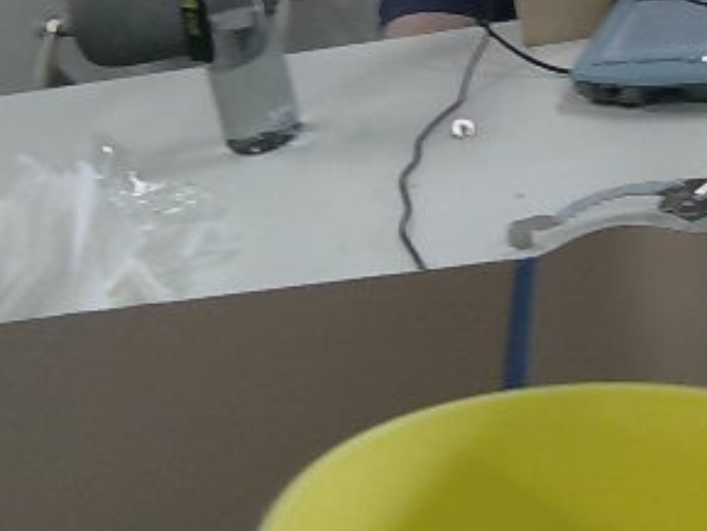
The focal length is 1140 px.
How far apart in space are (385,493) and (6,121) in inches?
40.28

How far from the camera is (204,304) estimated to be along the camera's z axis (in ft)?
1.996

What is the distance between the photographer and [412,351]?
510mm

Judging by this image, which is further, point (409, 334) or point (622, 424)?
point (409, 334)

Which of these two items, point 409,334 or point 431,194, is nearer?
point 409,334

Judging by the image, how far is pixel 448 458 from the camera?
15.6 centimetres

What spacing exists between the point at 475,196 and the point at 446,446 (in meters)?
0.599

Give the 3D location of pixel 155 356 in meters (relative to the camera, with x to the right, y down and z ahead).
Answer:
(-0.093, 0.042, 0.567)

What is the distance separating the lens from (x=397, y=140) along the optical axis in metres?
0.860

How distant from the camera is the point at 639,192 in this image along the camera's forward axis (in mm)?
698

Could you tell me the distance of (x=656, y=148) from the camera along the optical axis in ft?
2.482

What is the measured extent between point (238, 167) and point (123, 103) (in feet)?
0.794

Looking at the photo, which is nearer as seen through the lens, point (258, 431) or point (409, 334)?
point (258, 431)

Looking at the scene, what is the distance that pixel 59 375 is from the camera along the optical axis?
1.901ft

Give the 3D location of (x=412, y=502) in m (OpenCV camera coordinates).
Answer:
(0.008, 0.031, 0.154)

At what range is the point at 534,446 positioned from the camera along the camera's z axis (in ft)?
0.513

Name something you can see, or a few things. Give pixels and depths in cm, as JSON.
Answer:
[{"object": "bottle", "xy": [236, 20], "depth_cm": 85.0}]

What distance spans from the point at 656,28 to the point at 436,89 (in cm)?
18.9
